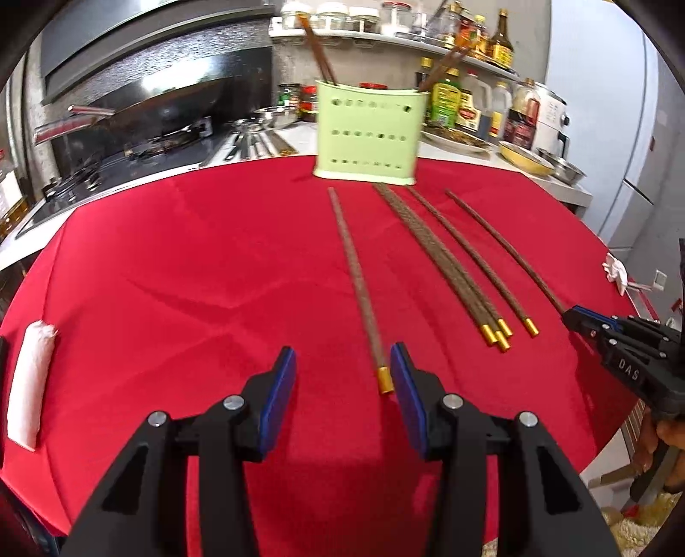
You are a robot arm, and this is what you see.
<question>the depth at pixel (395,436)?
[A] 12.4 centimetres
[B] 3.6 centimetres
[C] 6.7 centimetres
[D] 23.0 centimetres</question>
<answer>A</answer>
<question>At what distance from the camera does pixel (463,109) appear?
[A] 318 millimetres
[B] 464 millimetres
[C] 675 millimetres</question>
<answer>C</answer>
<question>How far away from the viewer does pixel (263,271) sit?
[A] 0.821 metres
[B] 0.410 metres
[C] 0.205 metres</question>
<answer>C</answer>
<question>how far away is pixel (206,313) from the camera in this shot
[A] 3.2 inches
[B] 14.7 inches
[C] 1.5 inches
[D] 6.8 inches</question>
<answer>D</answer>
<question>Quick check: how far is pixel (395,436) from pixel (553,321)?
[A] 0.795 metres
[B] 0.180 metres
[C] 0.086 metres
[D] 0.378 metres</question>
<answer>B</answer>
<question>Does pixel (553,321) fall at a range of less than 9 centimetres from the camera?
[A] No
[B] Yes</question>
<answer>A</answer>
